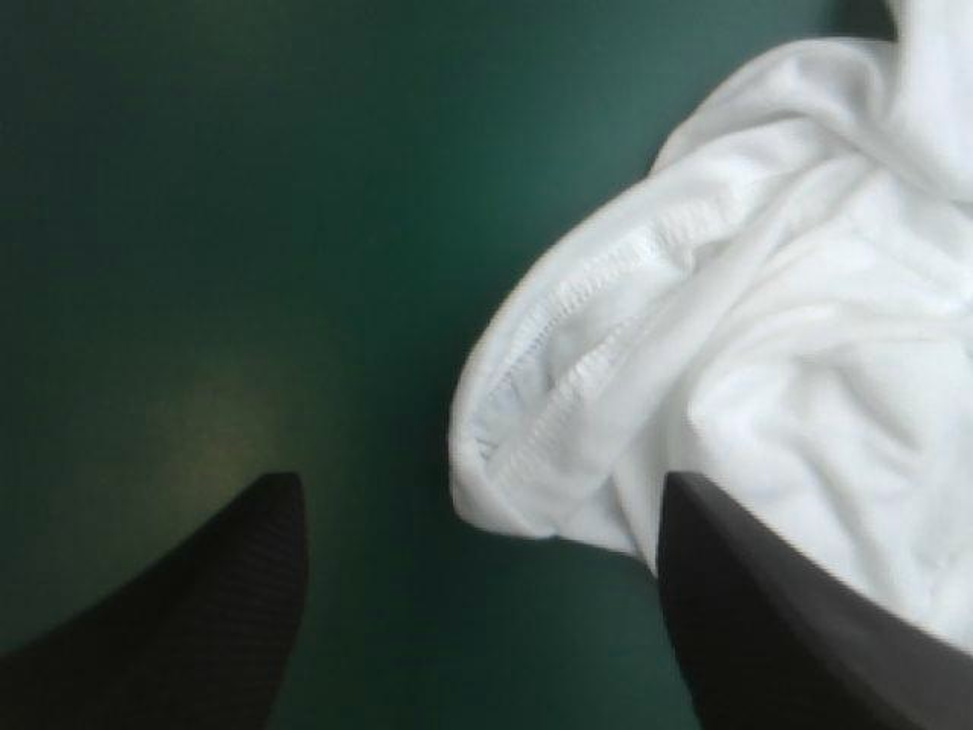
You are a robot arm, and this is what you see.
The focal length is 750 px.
[INFO] offset from gripper axis to the T-shirt at (732, 335): Right: 52 millimetres, then up: 14 millimetres
[INFO] remaining gripper advance to the T-shirt at (732, 335): 47 millimetres
